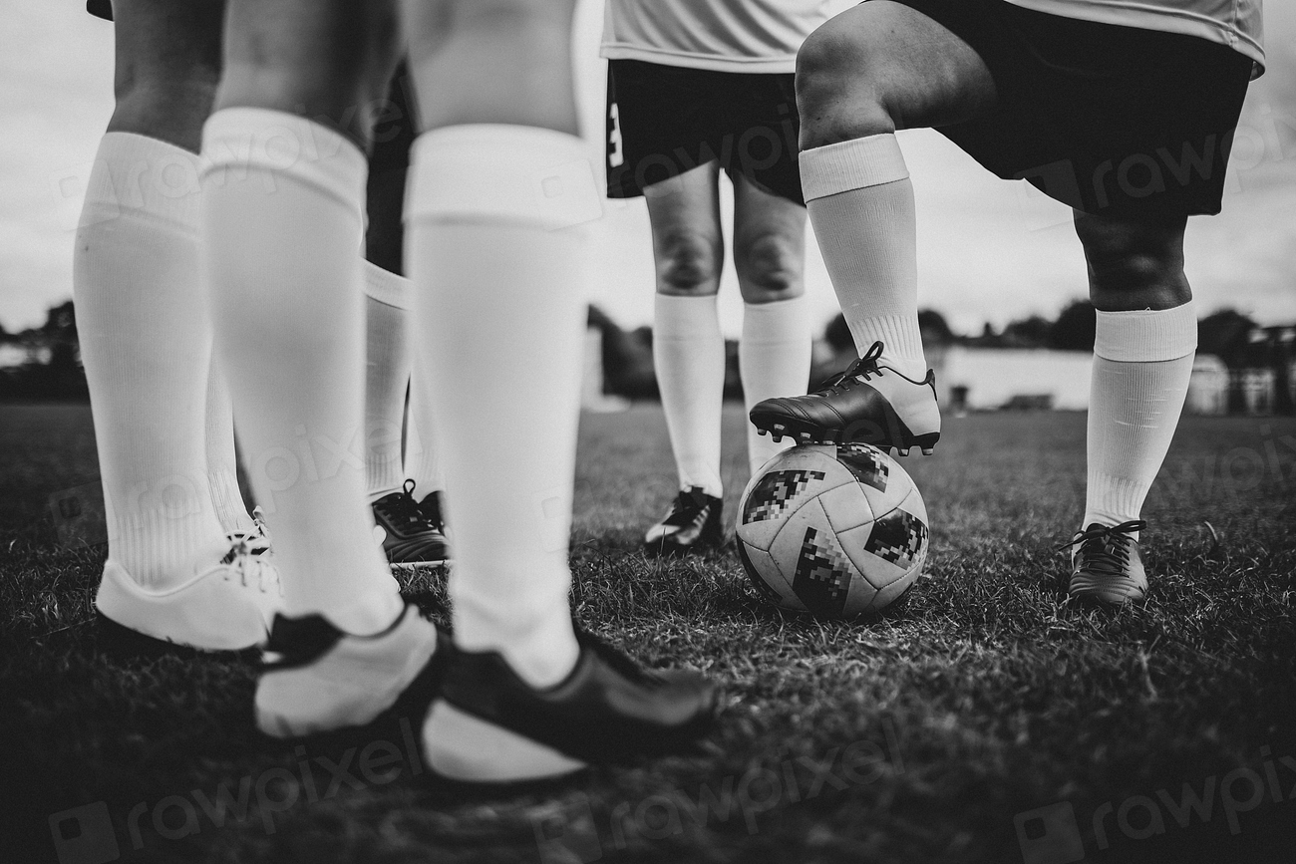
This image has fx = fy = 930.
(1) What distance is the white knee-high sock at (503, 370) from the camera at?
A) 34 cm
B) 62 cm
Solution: B
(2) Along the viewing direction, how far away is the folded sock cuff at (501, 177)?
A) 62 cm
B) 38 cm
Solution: A
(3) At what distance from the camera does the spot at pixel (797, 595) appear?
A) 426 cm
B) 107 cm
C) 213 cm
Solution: B
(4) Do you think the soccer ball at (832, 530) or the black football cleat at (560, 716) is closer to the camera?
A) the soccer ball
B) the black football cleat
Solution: B
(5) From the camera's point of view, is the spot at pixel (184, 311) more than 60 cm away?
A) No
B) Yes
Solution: B
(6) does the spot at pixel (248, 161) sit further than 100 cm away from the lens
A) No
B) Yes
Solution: A
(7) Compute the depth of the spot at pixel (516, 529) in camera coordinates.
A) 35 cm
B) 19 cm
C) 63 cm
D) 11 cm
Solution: C
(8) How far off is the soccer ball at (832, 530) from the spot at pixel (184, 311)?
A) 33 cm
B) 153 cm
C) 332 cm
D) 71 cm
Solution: D
